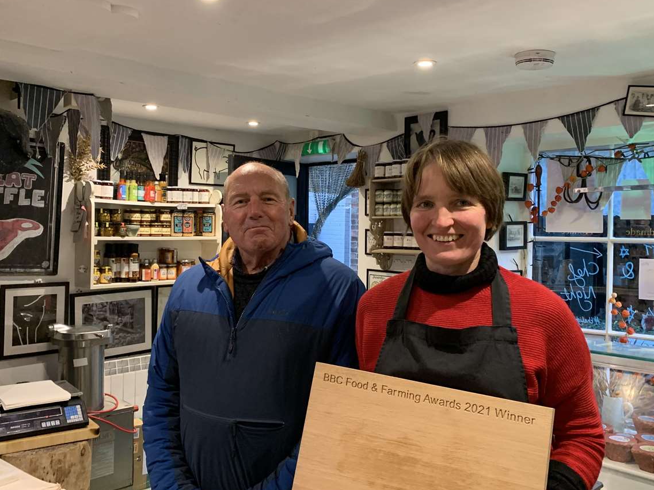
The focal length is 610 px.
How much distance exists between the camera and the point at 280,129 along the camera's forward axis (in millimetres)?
5270

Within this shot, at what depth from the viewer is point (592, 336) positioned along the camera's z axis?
4239 millimetres

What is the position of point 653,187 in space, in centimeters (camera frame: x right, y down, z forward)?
(190, -33, 358)

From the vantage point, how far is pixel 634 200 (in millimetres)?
3899

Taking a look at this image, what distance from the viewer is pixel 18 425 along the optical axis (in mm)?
2428

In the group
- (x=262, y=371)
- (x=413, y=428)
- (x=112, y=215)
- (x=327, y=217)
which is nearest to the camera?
(x=413, y=428)

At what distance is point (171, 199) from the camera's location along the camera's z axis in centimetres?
431

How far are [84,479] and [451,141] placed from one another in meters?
2.12

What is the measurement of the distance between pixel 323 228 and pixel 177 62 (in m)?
2.72

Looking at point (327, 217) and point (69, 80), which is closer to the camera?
point (69, 80)

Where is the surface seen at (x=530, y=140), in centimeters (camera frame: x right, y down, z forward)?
(128, -66, 383)

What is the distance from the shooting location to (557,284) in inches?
176

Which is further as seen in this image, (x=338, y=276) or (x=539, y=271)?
(x=539, y=271)

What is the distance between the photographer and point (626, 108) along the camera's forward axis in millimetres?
3390

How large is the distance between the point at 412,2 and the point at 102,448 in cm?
288

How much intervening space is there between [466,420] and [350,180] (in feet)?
12.6

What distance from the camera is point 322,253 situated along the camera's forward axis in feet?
5.64

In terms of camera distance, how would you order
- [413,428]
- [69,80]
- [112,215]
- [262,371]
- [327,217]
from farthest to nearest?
[327,217], [112,215], [69,80], [262,371], [413,428]

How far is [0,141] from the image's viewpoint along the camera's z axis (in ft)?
10.0

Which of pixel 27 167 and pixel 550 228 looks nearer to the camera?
pixel 27 167

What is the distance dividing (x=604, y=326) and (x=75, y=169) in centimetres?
366

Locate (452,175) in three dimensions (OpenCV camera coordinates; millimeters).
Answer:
(248, -139, 1209)

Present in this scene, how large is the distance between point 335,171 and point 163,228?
5.88 ft
